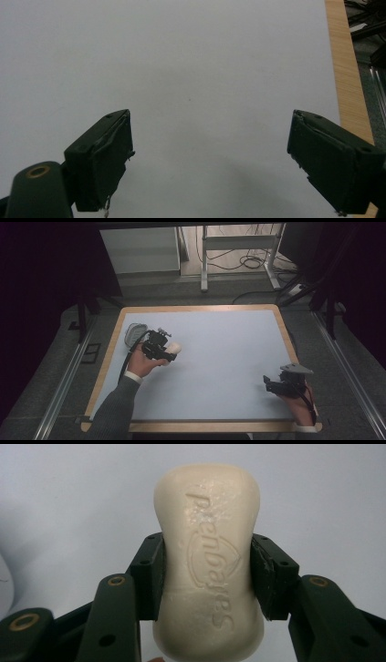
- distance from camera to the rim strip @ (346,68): 0.196 meters
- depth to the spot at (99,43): 0.176 meters
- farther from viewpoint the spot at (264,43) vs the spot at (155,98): The spot at (264,43)
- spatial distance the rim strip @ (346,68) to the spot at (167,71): 0.178 meters
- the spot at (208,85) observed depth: 0.161 meters
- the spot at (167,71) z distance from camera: 0.166 meters
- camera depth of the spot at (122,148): 0.082 meters
